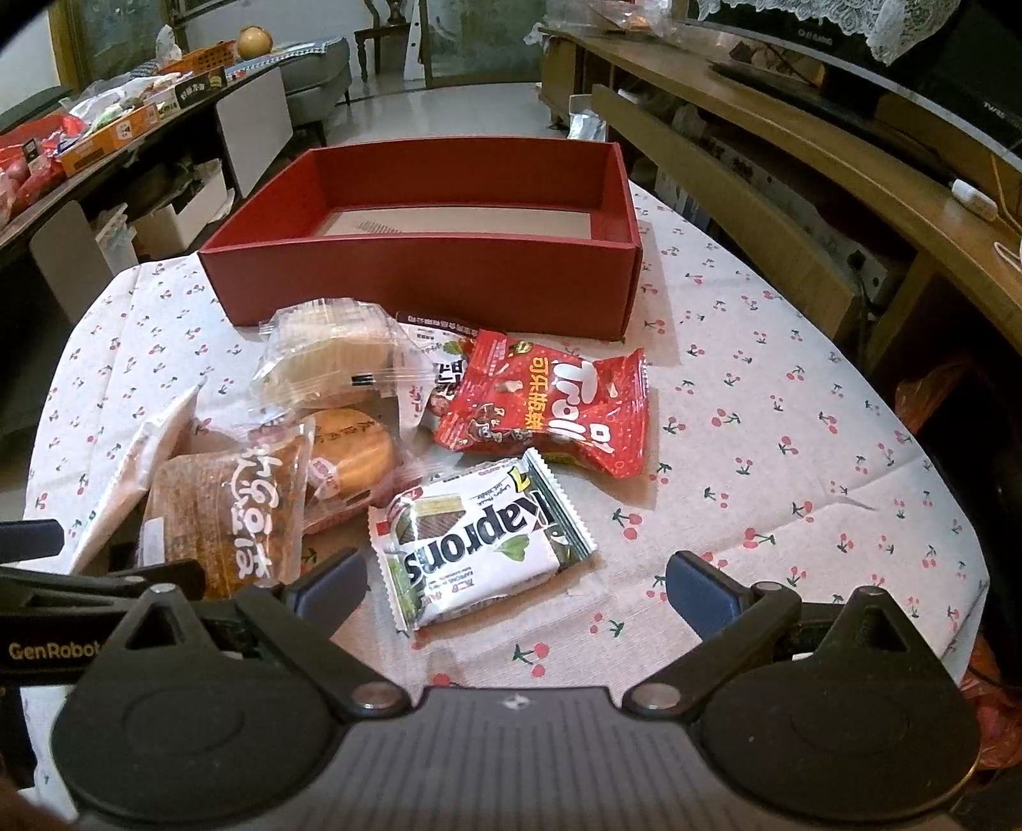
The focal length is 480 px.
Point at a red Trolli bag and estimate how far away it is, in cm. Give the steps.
Location: (549, 410)
Edge pixels: (454, 393), (647, 416)
Size in the image = sqrt((647 - 454)**2 + (416 - 393)**2) = 194 px
True size ~ 9.7 cm
Distance from the camera = focal length * true size / size in the image = 480 * 9.7 / 194 = 24.0 cm
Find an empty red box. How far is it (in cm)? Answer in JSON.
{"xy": [435, 280], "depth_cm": 26.2}
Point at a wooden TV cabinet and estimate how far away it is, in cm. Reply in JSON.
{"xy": [829, 160], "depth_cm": 24.5}
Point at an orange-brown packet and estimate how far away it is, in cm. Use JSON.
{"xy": [223, 518], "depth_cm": 15.4}
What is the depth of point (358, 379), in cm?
20.9
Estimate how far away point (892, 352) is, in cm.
28.2
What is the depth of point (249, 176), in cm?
91.1
